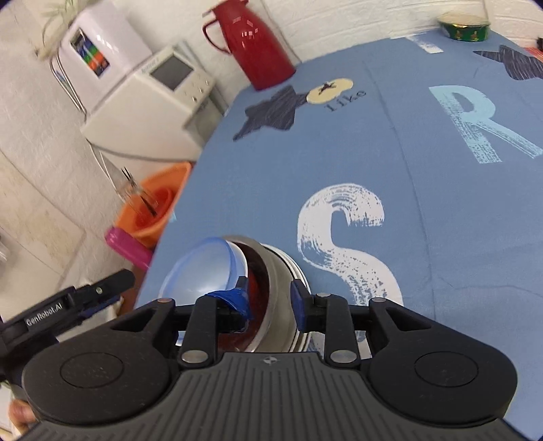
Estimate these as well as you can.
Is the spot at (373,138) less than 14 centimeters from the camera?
no
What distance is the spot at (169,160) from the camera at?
roughly 78.2 centimeters
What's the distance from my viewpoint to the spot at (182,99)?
roughly 60.9 centimeters
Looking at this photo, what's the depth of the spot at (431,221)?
roughly 21.2 centimeters
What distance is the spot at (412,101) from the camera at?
roughly 32.3 centimeters
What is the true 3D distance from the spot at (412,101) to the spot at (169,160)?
roughly 72.7 centimeters
